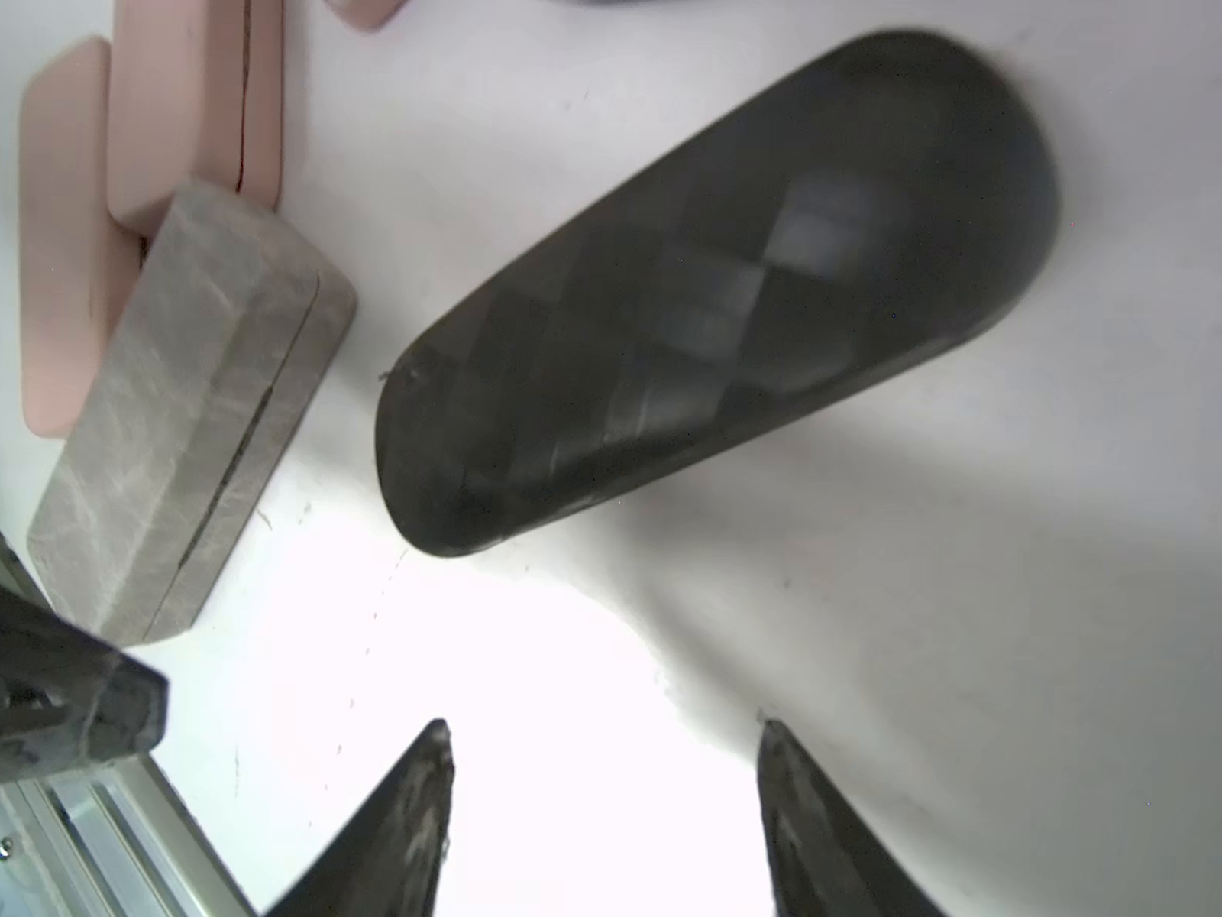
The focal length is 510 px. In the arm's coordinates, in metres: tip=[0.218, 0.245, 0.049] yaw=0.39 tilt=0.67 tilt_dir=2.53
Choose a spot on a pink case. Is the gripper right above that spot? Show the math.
Pink case: pixel (200, 52)
Spot straight below the gripper: (659, 673)
Gap right in the image ≈ -0.164 m
Gap up in the image ≈ 0.196 m
Image right, in the arm's axes = (cos(yaw), sin(yaw)) = (cos(0.39), sin(0.39)) = (0.925, 0.380)
Image up, in the arm's axes = (-sin(yaw), cos(yaw)) = (-0.380, 0.925)
Move = gap right × image right + gap up × image up = -0.164 × (0.925, 0.380) + 0.196 × (-0.380, 0.925) = (-0.226, 0.119) m
New position = tip + move = (0.218, 0.245) + (-0.226, 0.119) = (-0.008, 0.364) m
Length of the move = √((-0.226)² + 0.119²) = 0.255 m
Lined up (within 0.02 m)? 0.255 ≥ 0.02, so no
